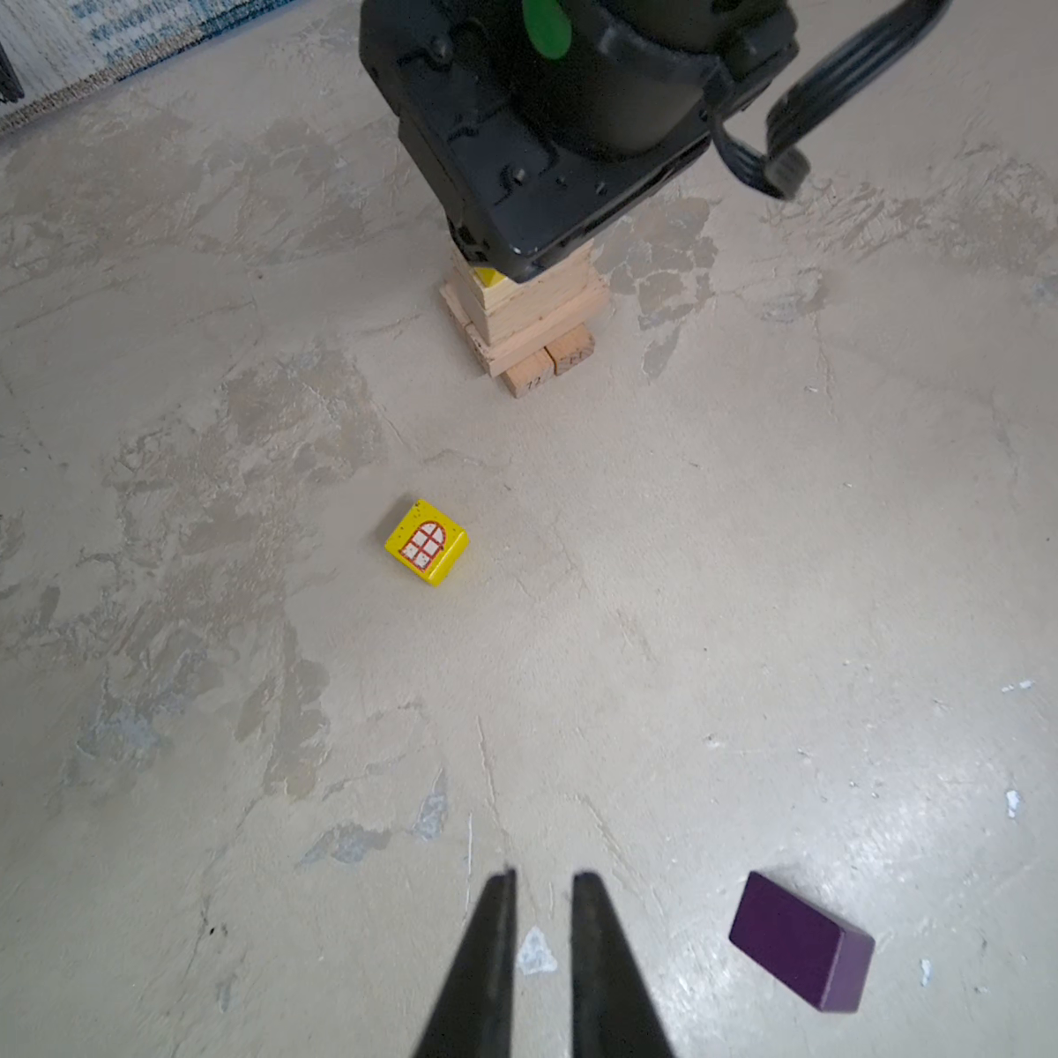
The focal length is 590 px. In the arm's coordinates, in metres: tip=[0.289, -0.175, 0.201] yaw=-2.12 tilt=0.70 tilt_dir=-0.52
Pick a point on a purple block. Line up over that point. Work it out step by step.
Purple block: at (801, 942)
Where the gripper would land: (550, 724)
Error right in the image ≈ 0.101 m
Error up in the image ≈ -0.077 m
Image right, in the arm's axes = (cos(yaw), sin(yaw)) = (cos(-2.12), sin(-2.12)) = (-0.522, -0.853)
Image up, in the arm's axes = (-sin(yaw), cos(yaw)) = (0.853, -0.522)
Move = error right · image right + error up · image up = 0.101 · (-0.522, -0.853) + (-0.077) · (0.853, -0.522) = (-0.118, -0.046) m
Goal = tip + move = (0.289, -0.175) + (-0.118, -0.046) = (0.171, -0.221) m
Length of the move = √((-0.118)² + (-0.046)²) = 0.127 m
Lined up before moving (within 0.02 m)? 0.127 ≥ 0.02, so no
